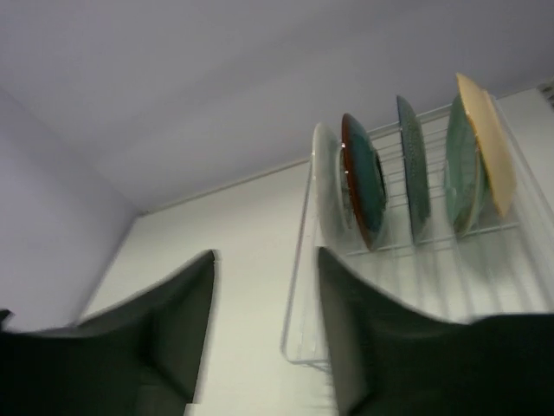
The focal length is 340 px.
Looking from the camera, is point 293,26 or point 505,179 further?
point 293,26

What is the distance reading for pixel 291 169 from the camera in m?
0.864

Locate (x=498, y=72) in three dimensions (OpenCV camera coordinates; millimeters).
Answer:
(423, -266, 652)

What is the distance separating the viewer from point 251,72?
74.5 centimetres

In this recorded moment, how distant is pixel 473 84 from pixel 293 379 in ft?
1.441

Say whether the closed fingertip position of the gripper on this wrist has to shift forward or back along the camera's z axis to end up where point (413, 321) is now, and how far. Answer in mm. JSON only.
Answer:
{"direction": "back", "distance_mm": 79}

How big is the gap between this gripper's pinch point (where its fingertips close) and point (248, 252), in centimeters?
57.8

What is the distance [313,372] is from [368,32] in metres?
0.600

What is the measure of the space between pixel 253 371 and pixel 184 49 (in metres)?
0.648

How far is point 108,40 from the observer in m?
0.739

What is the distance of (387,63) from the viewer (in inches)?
26.82

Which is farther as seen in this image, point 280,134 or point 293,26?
point 280,134

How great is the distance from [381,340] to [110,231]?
1115 millimetres

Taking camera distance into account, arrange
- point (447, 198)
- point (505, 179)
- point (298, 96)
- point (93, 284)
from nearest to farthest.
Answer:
point (505, 179) → point (447, 198) → point (298, 96) → point (93, 284)

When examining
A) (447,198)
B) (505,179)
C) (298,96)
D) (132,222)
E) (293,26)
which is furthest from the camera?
(132,222)

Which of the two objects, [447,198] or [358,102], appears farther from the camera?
[358,102]

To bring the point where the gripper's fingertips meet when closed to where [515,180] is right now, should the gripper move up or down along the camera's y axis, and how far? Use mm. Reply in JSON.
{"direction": "up", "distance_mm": 53}

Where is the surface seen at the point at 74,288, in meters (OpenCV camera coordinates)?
(-0.545, 0.207, 0.906)

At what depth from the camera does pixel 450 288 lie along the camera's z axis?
46.8 centimetres

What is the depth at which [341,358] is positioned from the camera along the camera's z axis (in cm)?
8.6

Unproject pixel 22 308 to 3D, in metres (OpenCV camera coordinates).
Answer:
(-0.600, 0.231, 0.793)

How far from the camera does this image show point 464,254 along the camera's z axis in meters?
0.493

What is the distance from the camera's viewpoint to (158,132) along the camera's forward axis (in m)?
0.904

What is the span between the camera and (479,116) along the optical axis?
13.95 inches

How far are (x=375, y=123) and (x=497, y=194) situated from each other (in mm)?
449

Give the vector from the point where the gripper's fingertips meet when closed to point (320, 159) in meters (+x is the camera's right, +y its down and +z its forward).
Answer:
(0.053, -0.077, 0.239)

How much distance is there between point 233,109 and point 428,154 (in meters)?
0.450
